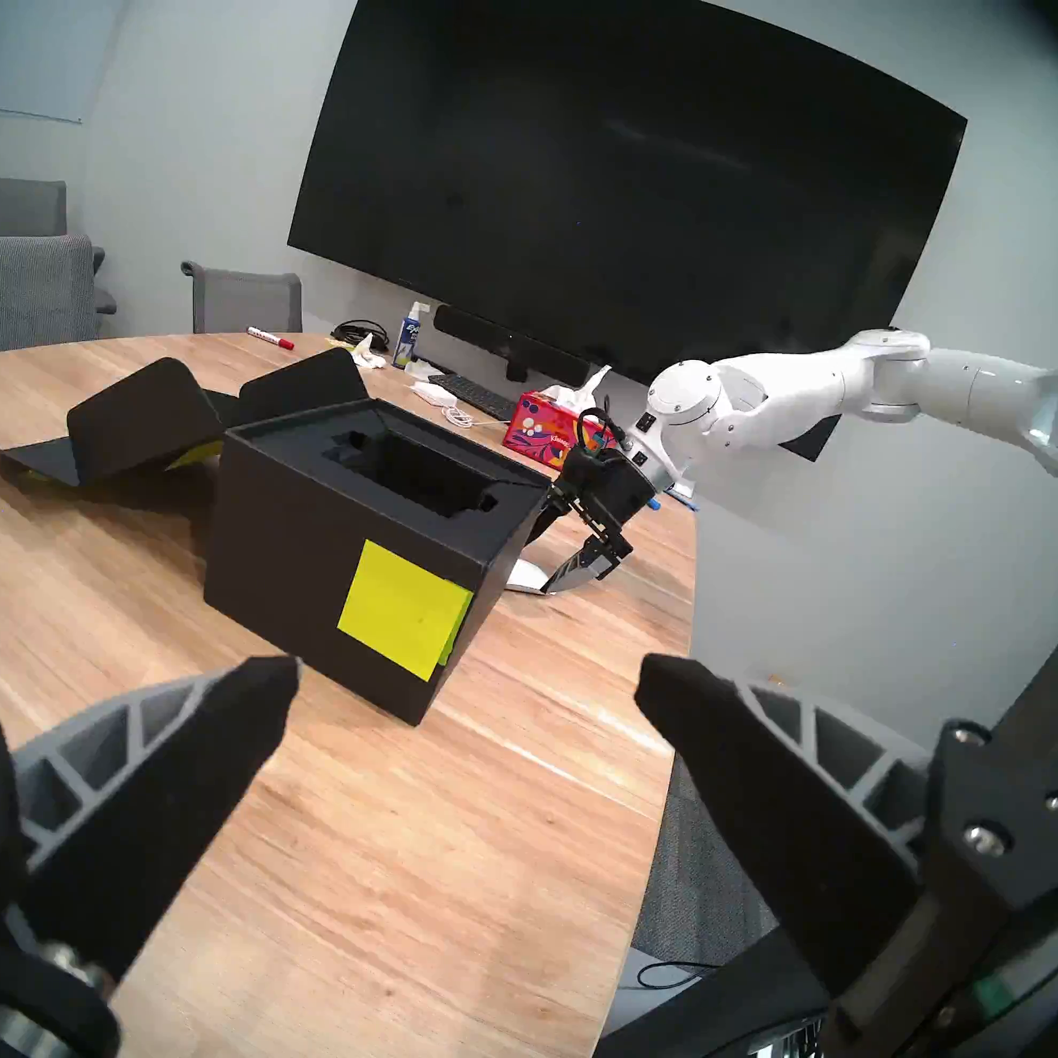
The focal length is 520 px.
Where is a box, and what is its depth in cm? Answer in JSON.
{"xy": [371, 530], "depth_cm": 33.7}
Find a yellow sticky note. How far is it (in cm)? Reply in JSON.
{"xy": [405, 611], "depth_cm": 34.8}
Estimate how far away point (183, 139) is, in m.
1.658
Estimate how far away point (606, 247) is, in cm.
126.7
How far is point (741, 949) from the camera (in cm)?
106.9
